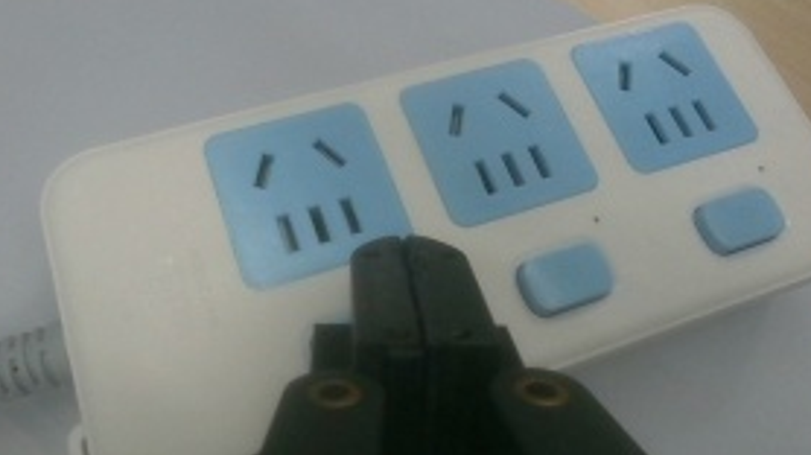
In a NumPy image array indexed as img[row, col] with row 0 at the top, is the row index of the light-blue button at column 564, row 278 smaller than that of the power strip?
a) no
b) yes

a)

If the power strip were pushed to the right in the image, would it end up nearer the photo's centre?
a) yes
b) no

b)

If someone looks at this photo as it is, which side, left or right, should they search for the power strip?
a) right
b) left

a)

